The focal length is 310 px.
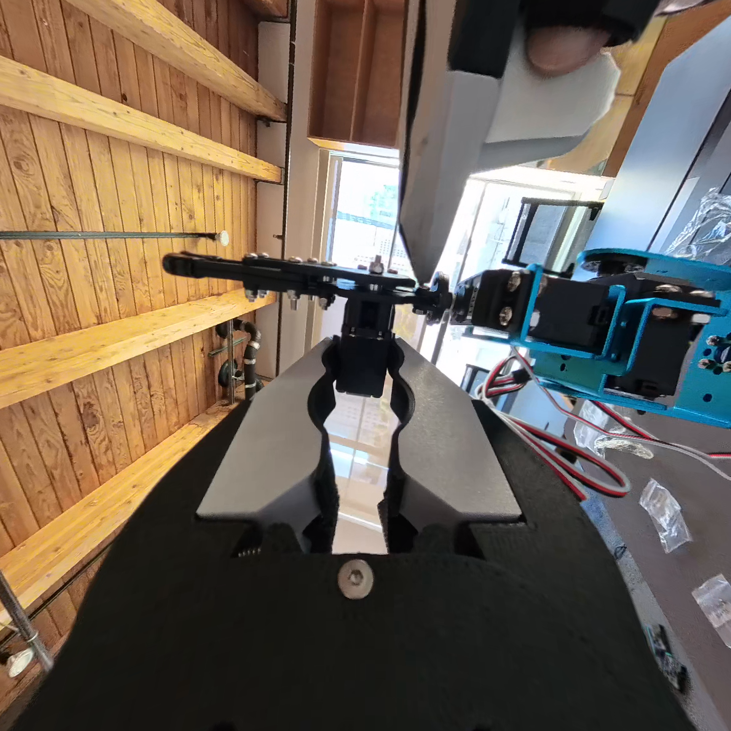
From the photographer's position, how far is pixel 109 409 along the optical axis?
2.22m

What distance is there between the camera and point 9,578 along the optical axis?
1.72 metres

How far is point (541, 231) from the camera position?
2.10m

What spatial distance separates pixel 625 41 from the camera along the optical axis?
0.267 feet

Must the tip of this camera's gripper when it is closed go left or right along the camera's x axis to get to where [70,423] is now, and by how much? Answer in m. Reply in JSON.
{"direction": "left", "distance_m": 1.909}

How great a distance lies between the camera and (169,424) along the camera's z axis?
284.2 cm

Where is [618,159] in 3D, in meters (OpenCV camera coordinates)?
(1.827, -1.486, 2.215)

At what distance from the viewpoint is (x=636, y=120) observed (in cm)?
211.7

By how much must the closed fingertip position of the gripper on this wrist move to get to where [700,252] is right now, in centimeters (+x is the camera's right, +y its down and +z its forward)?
(47.5, -14.6, 28.1)

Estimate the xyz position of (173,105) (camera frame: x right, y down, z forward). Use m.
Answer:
(-1.331, -1.801, 2.125)

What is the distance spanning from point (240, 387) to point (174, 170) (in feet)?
7.48

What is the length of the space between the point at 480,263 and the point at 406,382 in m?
3.61

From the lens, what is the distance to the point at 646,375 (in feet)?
0.34

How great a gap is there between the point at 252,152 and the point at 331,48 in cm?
110.2

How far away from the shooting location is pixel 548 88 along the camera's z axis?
3.46 inches

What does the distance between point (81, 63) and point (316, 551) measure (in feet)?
8.63

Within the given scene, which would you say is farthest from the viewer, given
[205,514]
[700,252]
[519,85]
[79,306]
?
[79,306]

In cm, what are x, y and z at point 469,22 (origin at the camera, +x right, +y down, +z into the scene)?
(2.4, -7.9, 7.1)

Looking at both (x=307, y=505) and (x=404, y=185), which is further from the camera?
(x=404, y=185)

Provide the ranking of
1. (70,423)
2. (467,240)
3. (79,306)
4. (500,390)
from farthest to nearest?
(467,240)
(70,423)
(79,306)
(500,390)

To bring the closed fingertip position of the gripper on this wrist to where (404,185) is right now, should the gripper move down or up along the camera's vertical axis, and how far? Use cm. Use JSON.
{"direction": "up", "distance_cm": 5.2}

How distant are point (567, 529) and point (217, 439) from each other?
0.269 ft

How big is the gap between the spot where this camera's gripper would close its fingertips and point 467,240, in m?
3.54

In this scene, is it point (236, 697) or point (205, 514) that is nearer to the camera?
point (236, 697)

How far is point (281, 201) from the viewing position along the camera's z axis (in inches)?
126.47

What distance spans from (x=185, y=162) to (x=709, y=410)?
309.7cm

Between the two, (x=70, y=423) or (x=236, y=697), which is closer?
(x=236, y=697)
